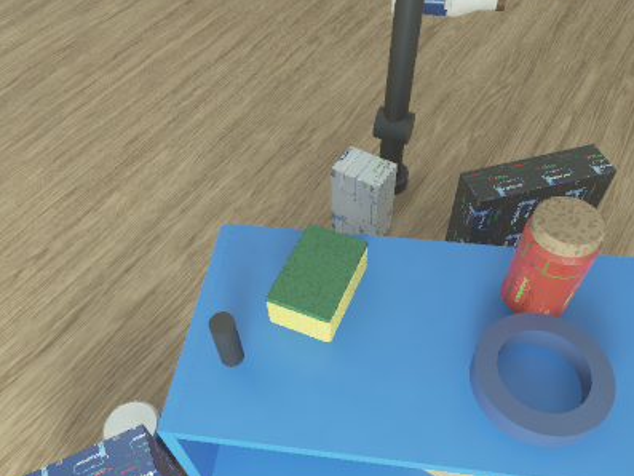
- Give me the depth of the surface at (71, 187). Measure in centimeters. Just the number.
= 113.5
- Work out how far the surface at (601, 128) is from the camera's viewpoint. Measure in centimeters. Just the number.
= 119.8
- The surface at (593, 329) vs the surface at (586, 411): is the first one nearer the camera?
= no
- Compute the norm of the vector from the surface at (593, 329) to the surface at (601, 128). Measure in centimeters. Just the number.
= 83.9
